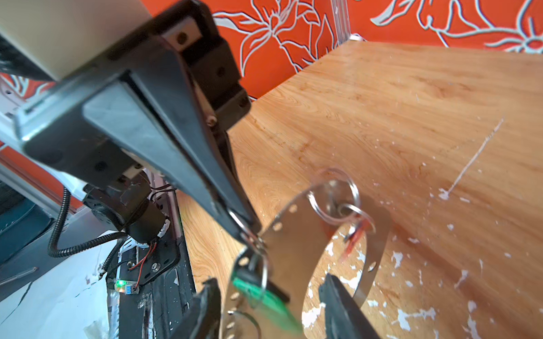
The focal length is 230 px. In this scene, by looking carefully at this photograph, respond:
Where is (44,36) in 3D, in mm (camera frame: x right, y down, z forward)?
(-86, -47, 85)

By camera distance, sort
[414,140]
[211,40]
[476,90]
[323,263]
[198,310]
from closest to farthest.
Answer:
[198,310] → [211,40] → [323,263] → [414,140] → [476,90]

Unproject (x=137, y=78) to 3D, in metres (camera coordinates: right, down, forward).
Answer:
(-0.055, -0.035, 0.093)

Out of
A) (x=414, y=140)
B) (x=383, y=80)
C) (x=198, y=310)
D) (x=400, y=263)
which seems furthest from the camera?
(x=383, y=80)

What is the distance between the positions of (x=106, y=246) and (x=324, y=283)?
540 millimetres

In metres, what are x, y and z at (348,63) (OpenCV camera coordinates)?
(0.229, -0.297, 0.670)

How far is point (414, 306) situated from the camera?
0.238 metres

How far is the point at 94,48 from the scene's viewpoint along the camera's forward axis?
0.100 meters

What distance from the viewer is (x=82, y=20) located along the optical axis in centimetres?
9.0

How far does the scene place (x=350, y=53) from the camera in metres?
0.716

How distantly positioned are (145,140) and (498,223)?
1.164 ft

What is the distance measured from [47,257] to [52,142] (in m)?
0.655

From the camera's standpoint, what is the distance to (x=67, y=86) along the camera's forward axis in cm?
9.8

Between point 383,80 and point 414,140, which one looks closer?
point 414,140

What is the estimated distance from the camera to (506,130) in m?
0.331

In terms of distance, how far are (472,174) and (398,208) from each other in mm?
107

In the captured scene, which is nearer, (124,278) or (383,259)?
(383,259)

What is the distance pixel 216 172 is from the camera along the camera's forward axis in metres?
0.086

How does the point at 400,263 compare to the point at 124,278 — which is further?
the point at 124,278

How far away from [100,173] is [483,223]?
0.367 m

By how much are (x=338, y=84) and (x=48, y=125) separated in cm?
61.9

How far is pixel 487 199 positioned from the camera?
27.9cm

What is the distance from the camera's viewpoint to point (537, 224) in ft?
0.803
